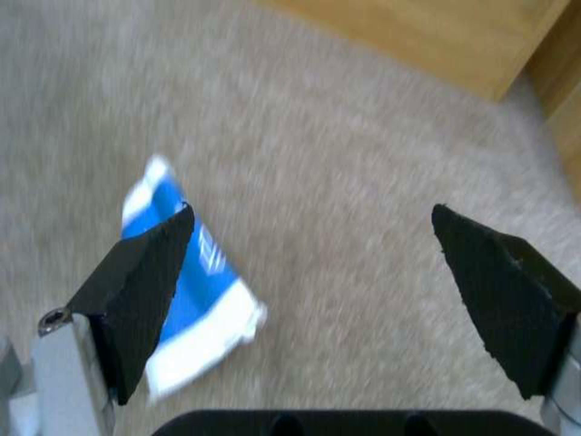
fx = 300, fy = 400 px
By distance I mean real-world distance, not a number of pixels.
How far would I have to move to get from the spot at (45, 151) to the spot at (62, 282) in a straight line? about 0.112 metres
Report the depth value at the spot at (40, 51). about 0.327 metres
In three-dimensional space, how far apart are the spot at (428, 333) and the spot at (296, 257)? about 0.130 metres
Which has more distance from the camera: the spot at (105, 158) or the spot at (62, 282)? the spot at (105, 158)
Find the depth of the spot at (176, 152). about 0.302 metres
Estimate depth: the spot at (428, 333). about 0.265 metres
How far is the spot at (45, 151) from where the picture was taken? about 0.272 metres
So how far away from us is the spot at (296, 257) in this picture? about 0.274 metres
